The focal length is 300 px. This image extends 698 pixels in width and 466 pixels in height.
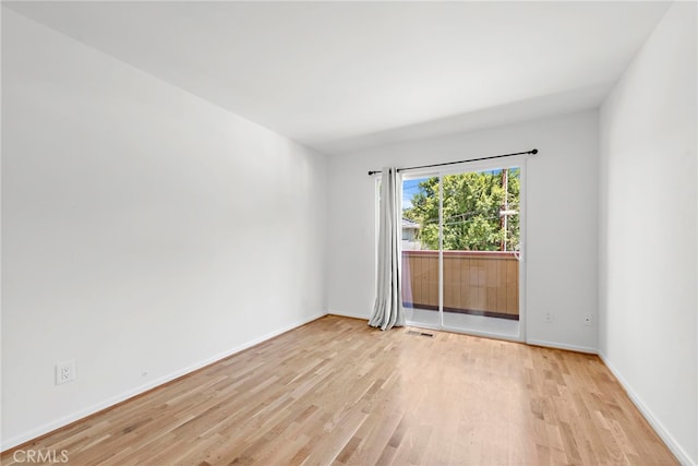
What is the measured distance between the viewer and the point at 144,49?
2039 mm

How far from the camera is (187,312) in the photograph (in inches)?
103

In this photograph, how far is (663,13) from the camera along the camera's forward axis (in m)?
1.71

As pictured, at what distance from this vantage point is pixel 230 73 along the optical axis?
2.34m

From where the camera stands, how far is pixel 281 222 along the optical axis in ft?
12.3

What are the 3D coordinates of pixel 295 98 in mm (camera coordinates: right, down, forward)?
(-503, -1251, 2770)

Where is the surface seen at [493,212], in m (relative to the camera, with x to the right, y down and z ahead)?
(1.75, -0.25, 3.59)

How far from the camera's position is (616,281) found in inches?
99.3

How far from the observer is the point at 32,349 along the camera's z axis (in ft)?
5.74

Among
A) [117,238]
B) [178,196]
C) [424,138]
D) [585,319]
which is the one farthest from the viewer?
[424,138]

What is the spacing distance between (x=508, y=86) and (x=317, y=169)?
2655 mm

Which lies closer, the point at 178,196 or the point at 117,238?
the point at 117,238

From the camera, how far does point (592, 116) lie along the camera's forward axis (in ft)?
9.98

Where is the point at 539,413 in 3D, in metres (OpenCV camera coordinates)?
(1.28, 1.21, 2.00)

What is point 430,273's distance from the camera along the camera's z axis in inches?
158

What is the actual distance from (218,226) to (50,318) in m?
1.36

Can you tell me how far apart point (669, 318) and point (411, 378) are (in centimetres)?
171

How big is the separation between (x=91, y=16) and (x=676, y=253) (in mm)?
3589

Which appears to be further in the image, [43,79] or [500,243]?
[500,243]

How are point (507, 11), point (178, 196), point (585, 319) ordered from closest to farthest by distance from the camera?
point (507, 11)
point (178, 196)
point (585, 319)

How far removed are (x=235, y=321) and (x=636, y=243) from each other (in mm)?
3489

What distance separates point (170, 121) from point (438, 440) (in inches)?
120

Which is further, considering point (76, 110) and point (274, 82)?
point (274, 82)
